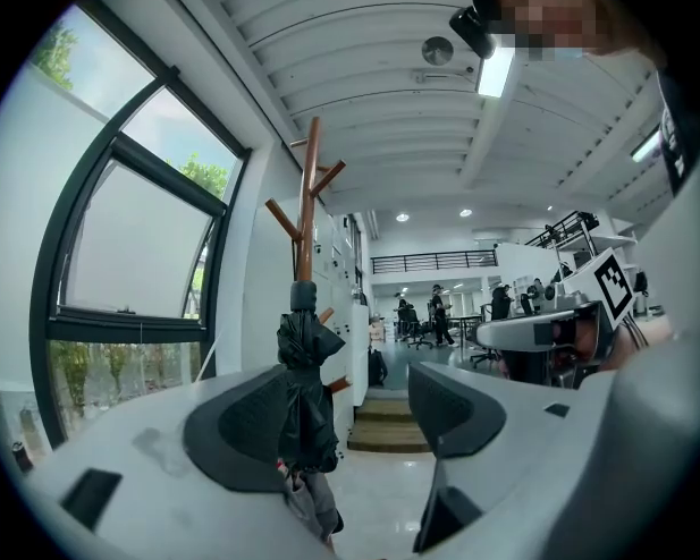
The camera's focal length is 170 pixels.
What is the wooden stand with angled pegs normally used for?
It is normally used for hanging up coats, bags and similar items.
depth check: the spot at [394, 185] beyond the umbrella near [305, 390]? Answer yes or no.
yes
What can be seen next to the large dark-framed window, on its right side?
A wooden stand with a folded black item hanging on it is to the right of the window.
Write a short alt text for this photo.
Gripper's wide-angle view of a bright office
